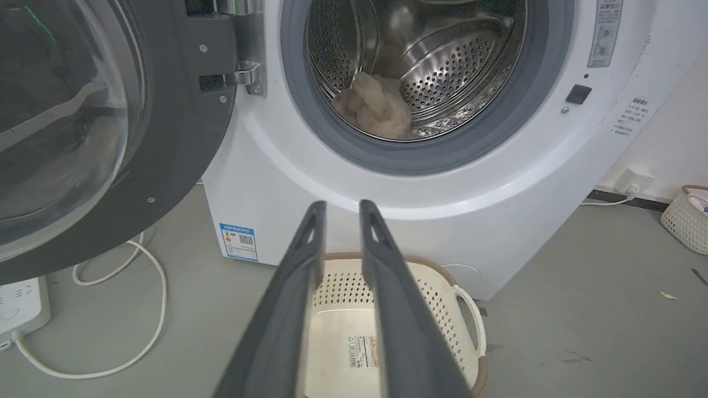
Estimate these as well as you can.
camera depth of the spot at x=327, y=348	50 cm
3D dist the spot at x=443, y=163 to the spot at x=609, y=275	75 cm
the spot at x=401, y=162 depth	42 cm
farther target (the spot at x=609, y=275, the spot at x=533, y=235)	the spot at x=609, y=275
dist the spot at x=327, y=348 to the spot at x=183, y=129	44 cm
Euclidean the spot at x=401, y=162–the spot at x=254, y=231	31 cm
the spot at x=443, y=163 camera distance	40 cm
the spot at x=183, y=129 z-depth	30 cm
